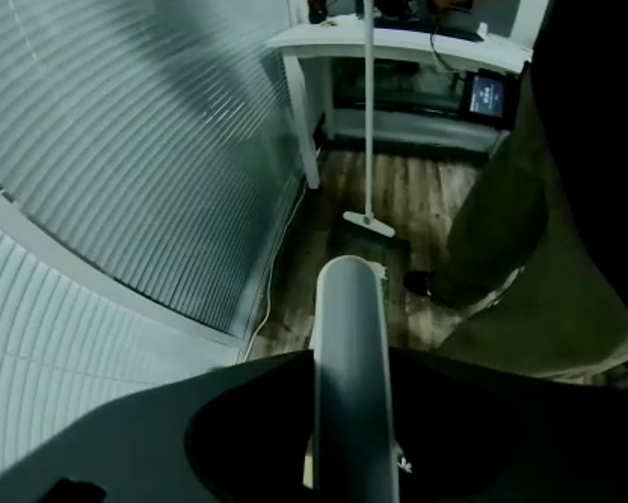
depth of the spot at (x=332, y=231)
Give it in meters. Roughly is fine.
1.06 m

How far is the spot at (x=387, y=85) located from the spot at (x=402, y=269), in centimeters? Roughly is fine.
153 cm

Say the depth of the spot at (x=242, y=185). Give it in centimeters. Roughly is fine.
74 cm

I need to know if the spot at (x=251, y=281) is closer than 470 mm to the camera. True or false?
false

